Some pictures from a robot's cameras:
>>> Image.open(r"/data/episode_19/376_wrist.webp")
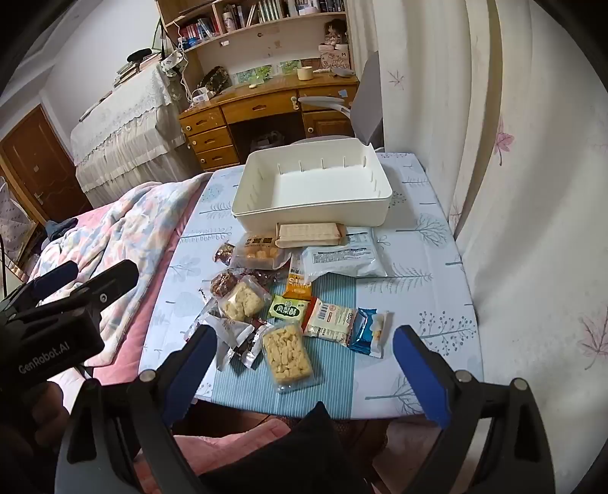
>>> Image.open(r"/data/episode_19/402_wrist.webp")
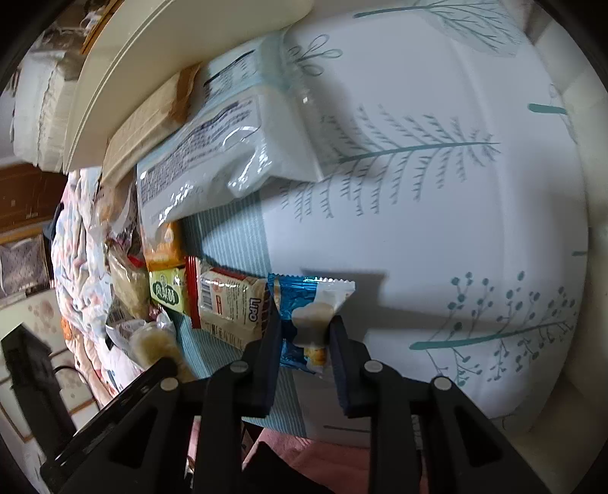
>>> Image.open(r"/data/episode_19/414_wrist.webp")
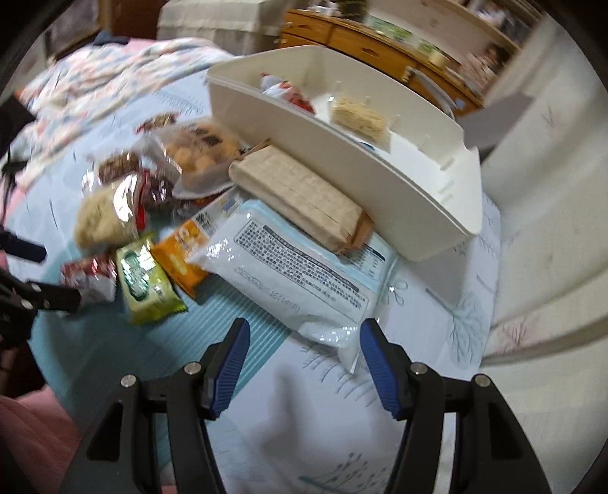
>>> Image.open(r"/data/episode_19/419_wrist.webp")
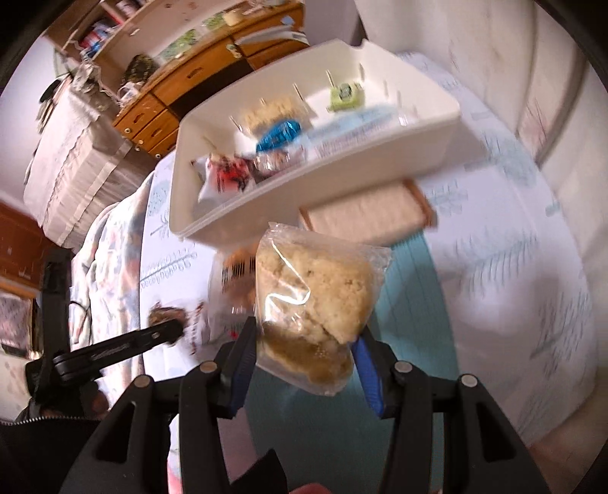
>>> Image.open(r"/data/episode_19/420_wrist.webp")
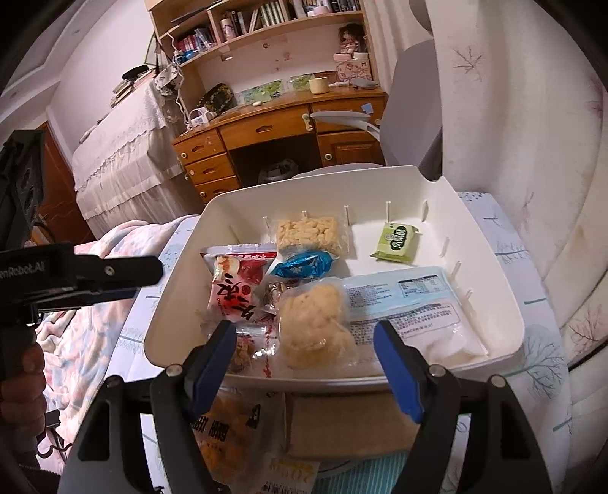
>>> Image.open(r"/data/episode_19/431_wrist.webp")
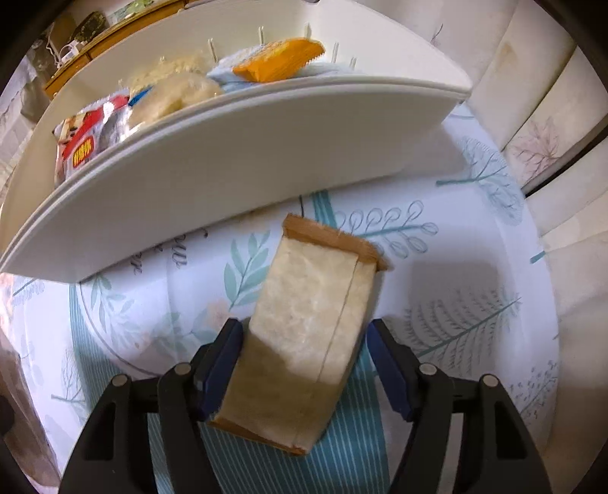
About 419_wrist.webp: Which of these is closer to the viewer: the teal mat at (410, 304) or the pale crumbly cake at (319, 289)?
the pale crumbly cake
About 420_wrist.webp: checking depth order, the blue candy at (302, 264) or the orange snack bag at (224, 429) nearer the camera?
the orange snack bag
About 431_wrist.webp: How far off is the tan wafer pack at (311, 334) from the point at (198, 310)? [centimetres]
approximately 6.6 centimeters
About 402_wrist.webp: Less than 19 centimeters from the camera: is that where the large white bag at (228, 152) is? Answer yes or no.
yes
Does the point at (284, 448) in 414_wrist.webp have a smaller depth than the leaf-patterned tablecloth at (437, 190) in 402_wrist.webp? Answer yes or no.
no
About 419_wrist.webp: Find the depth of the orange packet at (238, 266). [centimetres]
approximately 21.5 centimeters
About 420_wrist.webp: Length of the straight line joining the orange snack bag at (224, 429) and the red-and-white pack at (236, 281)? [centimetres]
approximately 14.5 centimeters
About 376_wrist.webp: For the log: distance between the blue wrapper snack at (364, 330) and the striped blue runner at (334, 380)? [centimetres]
approximately 8.7 centimeters
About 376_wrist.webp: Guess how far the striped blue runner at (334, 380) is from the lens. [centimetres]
approximately 31.5 centimeters
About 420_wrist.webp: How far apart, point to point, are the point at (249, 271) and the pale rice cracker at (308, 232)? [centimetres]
approximately 9.6 centimeters
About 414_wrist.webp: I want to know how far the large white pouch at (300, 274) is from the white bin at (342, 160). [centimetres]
approximately 9.5 centimeters
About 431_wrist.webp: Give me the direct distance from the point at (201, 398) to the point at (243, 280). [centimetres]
approximately 7.3 centimeters
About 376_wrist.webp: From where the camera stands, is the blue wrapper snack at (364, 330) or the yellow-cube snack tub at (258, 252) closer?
the blue wrapper snack
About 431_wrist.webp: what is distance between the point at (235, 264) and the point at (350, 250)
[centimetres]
approximately 6.4 centimeters
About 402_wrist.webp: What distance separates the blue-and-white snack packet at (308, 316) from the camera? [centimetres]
approximately 11.5 centimeters
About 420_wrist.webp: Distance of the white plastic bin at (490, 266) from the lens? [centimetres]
approximately 14.7 centimeters
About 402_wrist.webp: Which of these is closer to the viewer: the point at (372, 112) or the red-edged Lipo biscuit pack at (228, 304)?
the point at (372, 112)
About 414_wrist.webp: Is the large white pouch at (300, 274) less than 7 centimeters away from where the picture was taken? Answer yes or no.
no
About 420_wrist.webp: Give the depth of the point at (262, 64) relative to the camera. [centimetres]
approximately 107.5 centimeters
